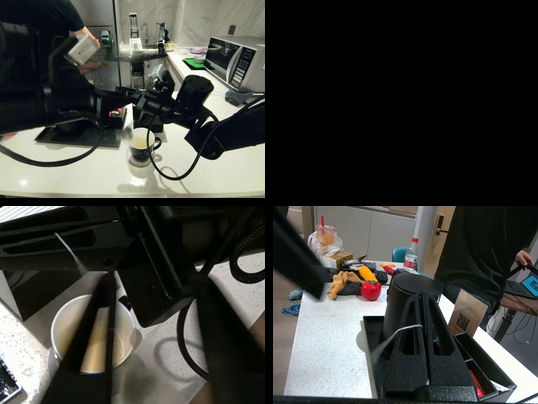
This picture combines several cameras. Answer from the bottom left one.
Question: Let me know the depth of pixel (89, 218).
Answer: 17.0 centimeters

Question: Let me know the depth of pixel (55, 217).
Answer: 16.8 centimeters

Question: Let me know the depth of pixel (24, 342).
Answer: 41.1 centimeters

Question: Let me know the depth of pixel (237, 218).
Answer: 18.0 centimeters

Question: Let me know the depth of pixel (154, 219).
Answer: 17.1 centimeters

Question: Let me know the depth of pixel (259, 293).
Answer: 49.8 centimeters

